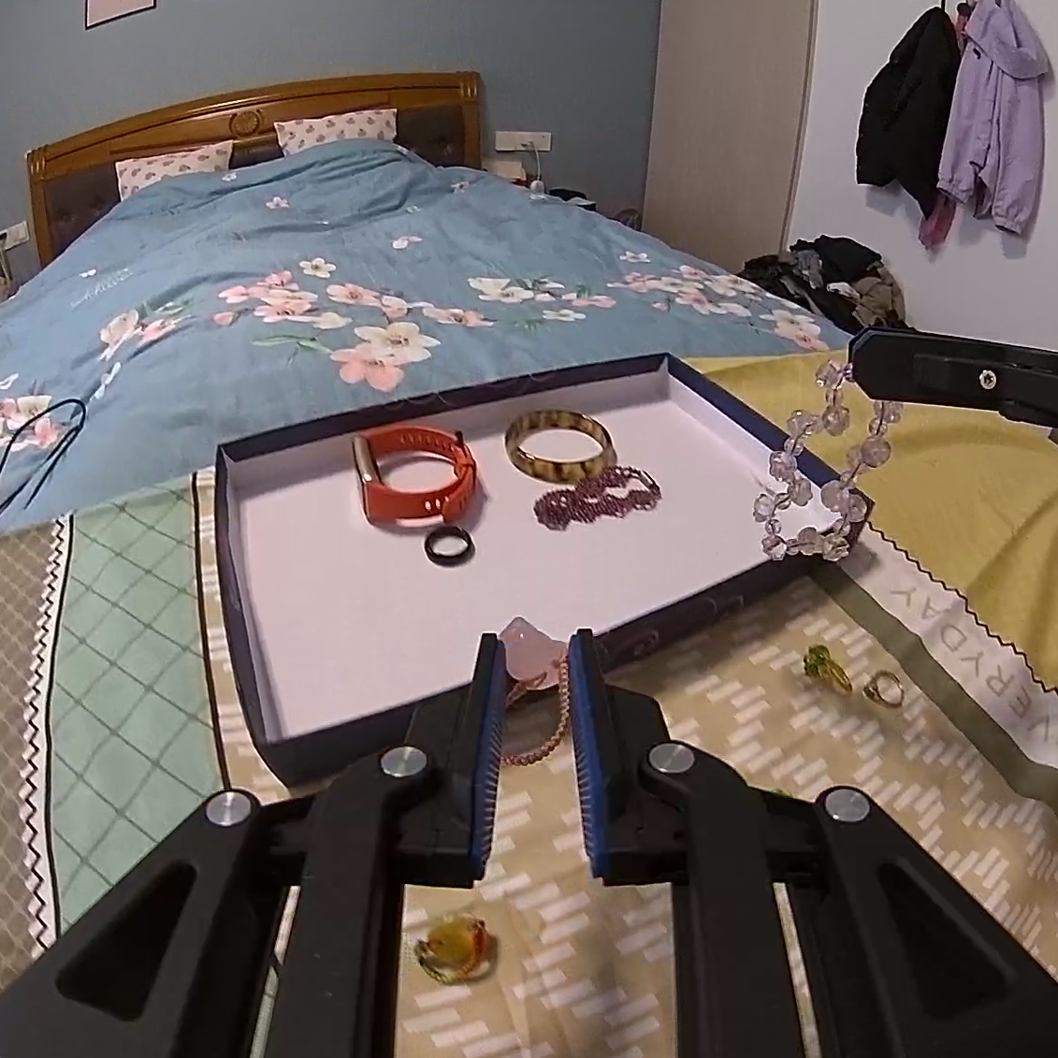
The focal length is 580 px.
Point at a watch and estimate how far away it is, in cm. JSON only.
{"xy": [445, 501], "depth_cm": 26.7}
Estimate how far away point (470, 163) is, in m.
1.987
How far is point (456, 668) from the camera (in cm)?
21.6
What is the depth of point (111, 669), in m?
0.193
